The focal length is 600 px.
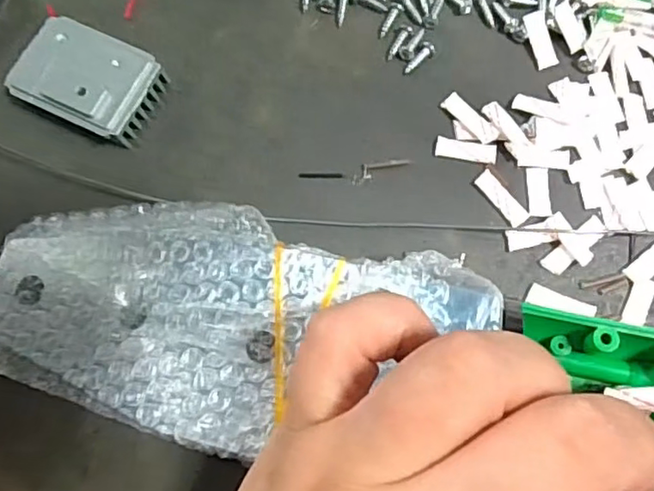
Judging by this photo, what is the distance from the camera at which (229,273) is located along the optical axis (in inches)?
7.11

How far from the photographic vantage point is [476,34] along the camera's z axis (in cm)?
21.8

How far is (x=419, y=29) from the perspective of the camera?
0.716 feet

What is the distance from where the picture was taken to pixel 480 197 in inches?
7.93

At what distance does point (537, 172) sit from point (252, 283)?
0.343 feet

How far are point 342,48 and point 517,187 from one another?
8.3 cm

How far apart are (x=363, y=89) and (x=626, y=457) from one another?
0.15 m

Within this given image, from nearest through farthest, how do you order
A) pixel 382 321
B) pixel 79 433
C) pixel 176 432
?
pixel 382 321, pixel 176 432, pixel 79 433

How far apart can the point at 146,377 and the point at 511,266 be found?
0.393 ft

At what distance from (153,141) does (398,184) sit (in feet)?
0.29

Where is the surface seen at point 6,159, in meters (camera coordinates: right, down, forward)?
(-0.111, -0.030, 0.217)

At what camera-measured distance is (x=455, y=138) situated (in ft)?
0.68

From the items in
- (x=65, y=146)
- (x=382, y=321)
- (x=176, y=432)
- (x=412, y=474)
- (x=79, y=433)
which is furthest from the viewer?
(x=65, y=146)

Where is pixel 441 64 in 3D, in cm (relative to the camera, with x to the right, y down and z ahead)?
(4.3, -6.7, 21.6)

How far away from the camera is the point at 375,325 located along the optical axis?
0.13m

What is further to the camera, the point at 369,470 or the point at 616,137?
the point at 616,137

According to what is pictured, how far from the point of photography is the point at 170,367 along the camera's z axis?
0.579 ft

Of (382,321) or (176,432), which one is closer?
(382,321)

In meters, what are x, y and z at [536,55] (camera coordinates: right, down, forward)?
(0.078, -0.070, 0.213)

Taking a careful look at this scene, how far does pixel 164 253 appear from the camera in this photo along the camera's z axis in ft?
0.61

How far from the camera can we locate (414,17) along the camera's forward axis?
0.721 ft

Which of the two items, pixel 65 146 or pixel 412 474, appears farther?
pixel 65 146

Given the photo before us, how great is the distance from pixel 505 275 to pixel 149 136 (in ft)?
0.44
